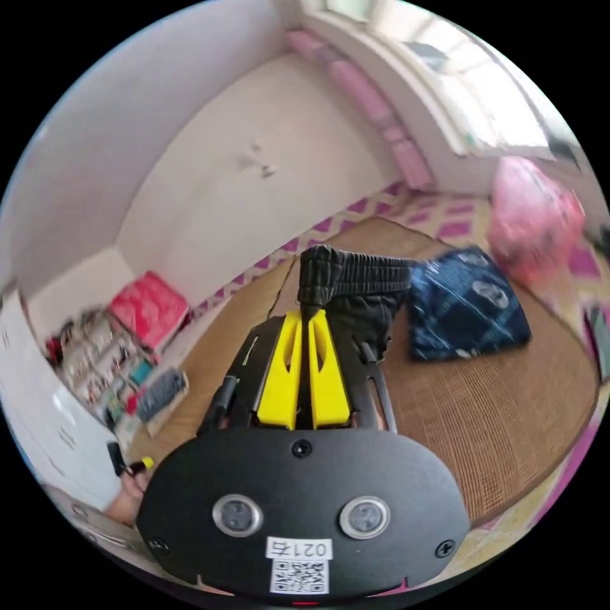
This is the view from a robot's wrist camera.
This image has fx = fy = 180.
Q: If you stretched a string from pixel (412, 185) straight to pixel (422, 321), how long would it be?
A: 1.87 m
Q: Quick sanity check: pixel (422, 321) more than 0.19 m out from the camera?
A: yep
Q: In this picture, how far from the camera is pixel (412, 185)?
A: 1.44 m
